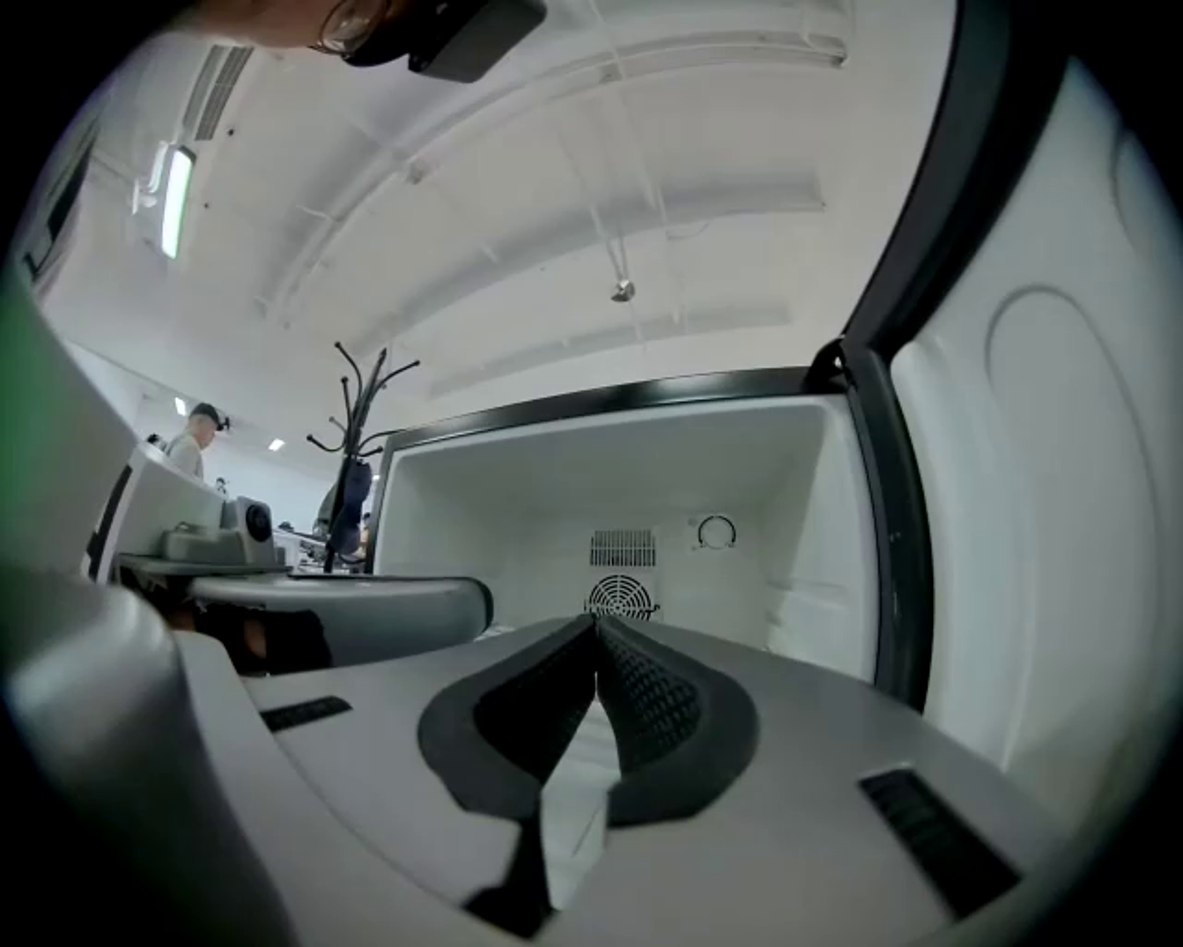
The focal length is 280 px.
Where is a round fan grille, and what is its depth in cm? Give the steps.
Location: (623, 594)
Opposite edges: (592, 591), (651, 600)
Span in pixels = √((651 − 592)² + (600 − 591)²) = 60 px
True span ≈ 7.5 cm
Distance = focal length × true span ÷ span in pixels = 280 × 7.5 ÷ 60 = 35.0 cm
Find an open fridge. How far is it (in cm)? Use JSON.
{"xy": [555, 485], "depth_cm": 29.4}
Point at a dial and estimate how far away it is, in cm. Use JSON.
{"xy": [718, 533], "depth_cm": 32.0}
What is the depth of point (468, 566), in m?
0.333
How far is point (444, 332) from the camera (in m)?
3.234
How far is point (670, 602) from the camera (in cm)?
31.4
